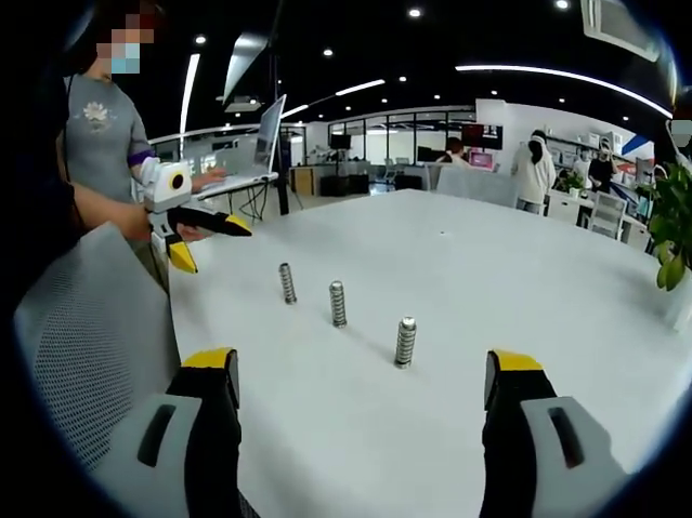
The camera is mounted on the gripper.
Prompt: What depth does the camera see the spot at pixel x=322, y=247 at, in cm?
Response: It's roughly 49 cm from the lens.

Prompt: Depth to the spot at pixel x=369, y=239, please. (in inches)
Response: Somewhere near 21 in.

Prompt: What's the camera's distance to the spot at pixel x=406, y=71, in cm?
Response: Approximately 338 cm.

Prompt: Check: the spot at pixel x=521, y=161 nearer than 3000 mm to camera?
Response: yes

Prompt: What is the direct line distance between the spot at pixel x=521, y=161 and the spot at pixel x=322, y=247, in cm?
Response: Somewhere around 260 cm.

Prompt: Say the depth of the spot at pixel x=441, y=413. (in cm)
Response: Maybe 15 cm.

